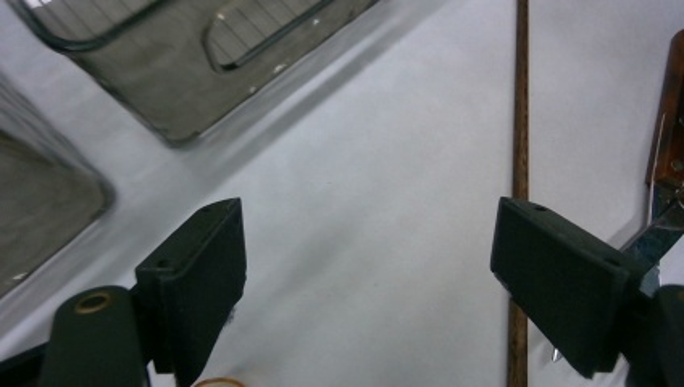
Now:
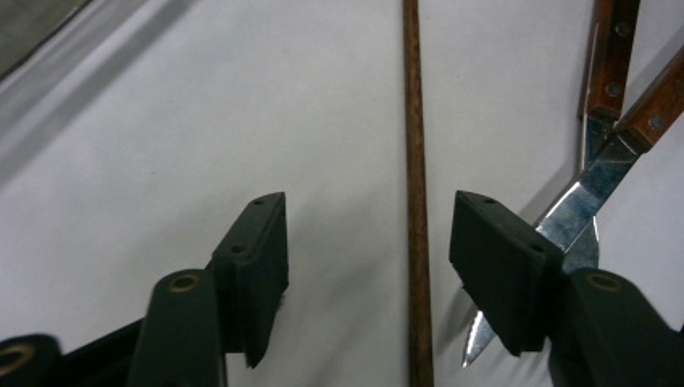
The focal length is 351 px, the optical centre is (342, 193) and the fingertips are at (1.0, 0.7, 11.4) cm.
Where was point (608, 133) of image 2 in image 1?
[671, 198]
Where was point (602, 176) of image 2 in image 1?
[666, 231]
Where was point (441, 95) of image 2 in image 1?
[540, 154]
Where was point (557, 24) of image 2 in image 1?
[631, 110]
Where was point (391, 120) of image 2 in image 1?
[503, 167]
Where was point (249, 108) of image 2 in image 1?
[400, 145]
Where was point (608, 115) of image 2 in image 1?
[672, 184]
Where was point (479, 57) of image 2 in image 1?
[570, 128]
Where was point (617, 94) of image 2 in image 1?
[679, 169]
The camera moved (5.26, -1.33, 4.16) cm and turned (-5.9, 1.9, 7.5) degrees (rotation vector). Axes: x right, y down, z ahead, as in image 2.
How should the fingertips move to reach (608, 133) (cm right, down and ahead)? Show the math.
Match in image 1: (671, 198)
Lens distortion: small
Without the rotation = (671, 198) rotated by (5.9, -1.9, -7.5) degrees = (648, 121)
Shift in x = 648 - 608 = 40 px
Pixels from centre = 648 - 342 = 306 px
Depth = (focal length · move right - pixels from centre · move ahead) / shift = (351 · 5.26 - 306 · 4.16) / 40 = (1846.26 - 1272.96) / 40 = 573.3 / 40 = 14.3 cm
Right of the camera ≈ 11.0 cm
Down from the camera ≈ -2.5 cm
From the fingertips = (right, down, depth) - fingertips = (11.0, -2.5, 14.3) - (1.0, 0.7, 11.4) = (10.0, -3.2, 2.9) cm
Between the fingers? no
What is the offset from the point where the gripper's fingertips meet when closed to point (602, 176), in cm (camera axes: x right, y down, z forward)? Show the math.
Match in image 1: (666, 231)
Lens distortion: small
Without the rotation = (666, 231) rotated by (5.9, -1.9, -7.5) degrees = (645, 154)
Shift in x = 645 - 602 = 43 px
Pixels from centre = 645 - 342 = 303 px
Depth = (focal length · move right - pixels from centre · move ahead) / shift = (351 · 5.26 - 303 · 4.16) / 43 = (1846.26 - 1260.48) / 43 = 585.78 / 43 = 13.6 cm
Right of the camera ≈ 10.2 cm
Down from the camera ≈ -0.7 cm
From the fingertips = (right, down, depth) - fingertips = (10.2, -0.7, 13.6) - (1.0, 0.7, 11.4) = (9.2, -1.4, 2.2) cm
Between the fingers? no
